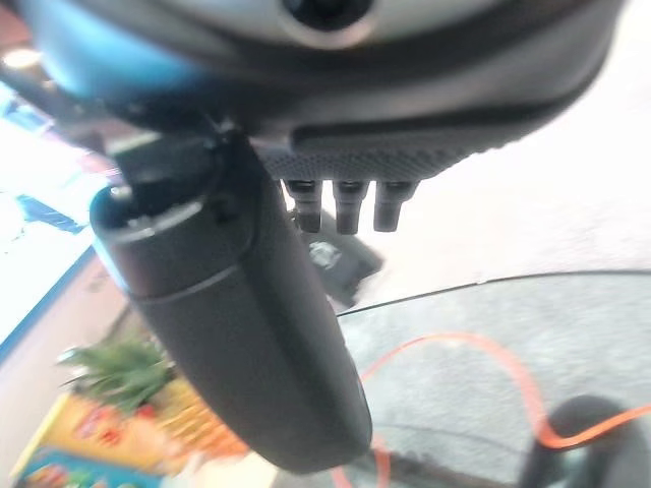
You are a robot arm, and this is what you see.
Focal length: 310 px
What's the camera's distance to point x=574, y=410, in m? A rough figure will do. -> about 0.20 metres
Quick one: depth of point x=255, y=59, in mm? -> about 45 millimetres
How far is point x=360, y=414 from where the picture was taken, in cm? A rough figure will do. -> about 10 centimetres
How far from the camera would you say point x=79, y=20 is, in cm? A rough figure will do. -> about 4 centimetres
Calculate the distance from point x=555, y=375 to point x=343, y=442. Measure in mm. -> about 210 millimetres
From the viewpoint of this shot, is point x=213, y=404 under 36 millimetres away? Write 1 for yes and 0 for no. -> 0
